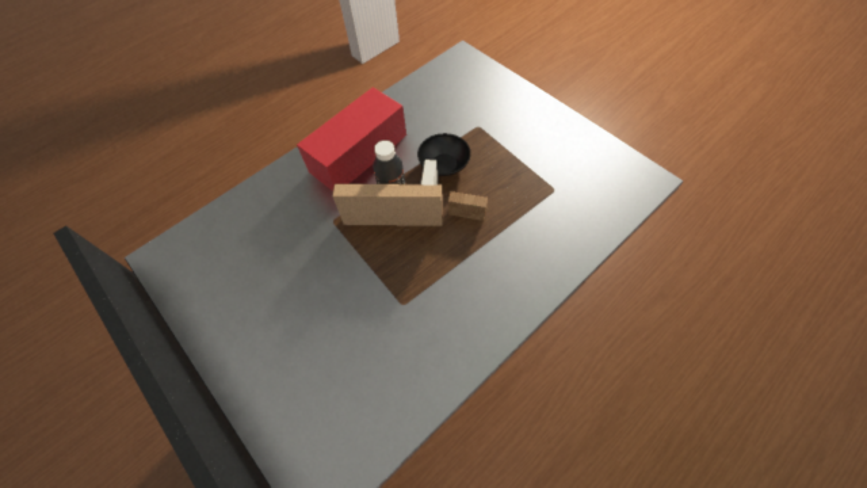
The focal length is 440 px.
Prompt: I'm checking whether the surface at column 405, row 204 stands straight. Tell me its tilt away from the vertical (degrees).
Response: 1°

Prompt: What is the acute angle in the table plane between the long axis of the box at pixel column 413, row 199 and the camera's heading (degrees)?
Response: 84°

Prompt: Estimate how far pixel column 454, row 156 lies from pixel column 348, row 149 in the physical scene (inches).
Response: 8 inches

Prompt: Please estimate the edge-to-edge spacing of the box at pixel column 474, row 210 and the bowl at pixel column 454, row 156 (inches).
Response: 2 inches

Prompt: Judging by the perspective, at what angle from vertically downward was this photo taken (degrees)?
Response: 30°

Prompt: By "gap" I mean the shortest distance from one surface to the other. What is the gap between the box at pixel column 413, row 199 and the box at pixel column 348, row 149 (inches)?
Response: 2 inches

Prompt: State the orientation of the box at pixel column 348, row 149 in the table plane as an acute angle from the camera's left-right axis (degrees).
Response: 48°

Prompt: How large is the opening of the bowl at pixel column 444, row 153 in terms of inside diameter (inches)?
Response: 4 inches

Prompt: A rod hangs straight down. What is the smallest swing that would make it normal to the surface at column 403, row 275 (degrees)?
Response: 0°

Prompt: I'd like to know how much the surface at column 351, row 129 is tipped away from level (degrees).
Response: 0°

